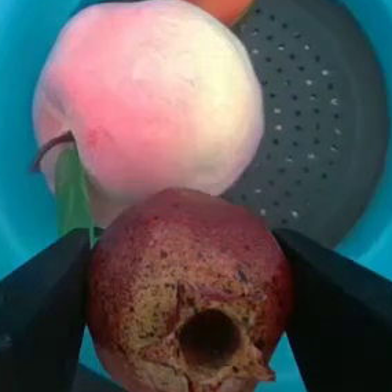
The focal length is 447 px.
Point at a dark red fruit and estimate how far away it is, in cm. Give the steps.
Pixel: (186, 297)
Opposite edges: (89, 277), (285, 328)
Apparent size = sqrt((285 - 89)^2 + (328 - 277)^2) = 203 px
Physical size ≈ 4.0 cm
Depth = focal length * physical size / apparent size = 447 * 4.0 / 203 = 8.8 cm
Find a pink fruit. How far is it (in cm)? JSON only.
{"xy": [153, 98], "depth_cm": 12.1}
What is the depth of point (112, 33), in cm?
12.5
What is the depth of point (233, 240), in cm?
8.8
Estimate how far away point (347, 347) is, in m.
0.073
